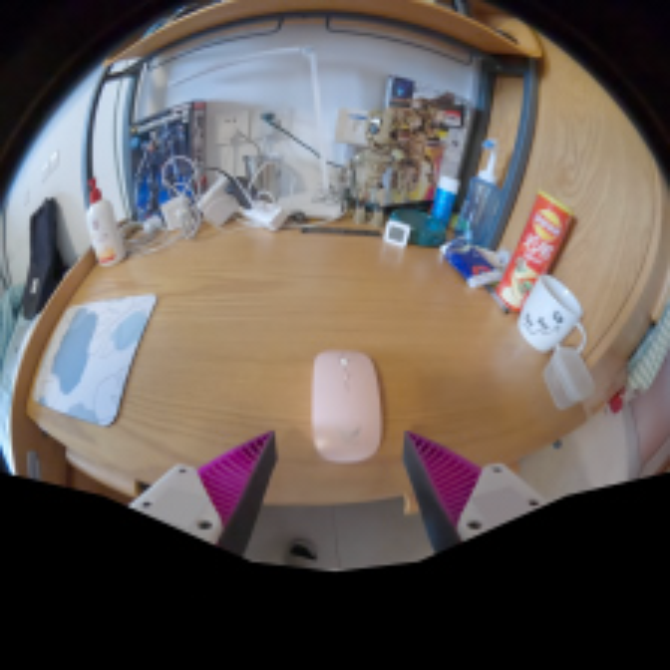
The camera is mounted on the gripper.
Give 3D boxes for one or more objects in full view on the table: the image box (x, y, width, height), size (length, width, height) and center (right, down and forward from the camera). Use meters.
pink computer mouse: [311, 350, 72, 114]; [0.107, 0.060, 0.020]; [0.009, 0.064, 0.233] m

